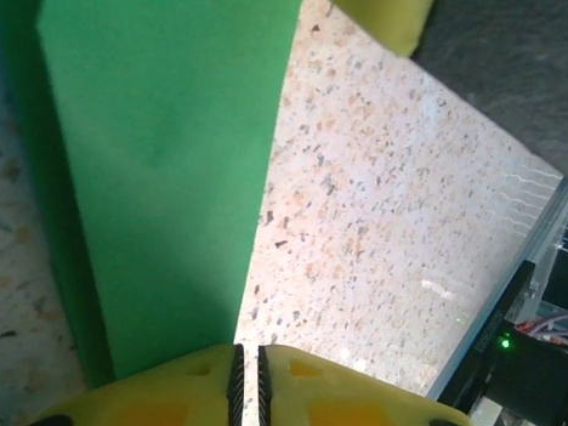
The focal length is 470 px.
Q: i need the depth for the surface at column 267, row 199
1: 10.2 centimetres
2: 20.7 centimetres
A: 1
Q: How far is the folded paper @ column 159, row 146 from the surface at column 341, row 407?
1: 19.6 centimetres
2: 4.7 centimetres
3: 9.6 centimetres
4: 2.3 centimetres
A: 2
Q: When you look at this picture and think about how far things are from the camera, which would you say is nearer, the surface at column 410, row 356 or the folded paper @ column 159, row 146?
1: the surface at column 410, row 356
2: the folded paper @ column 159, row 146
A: 2
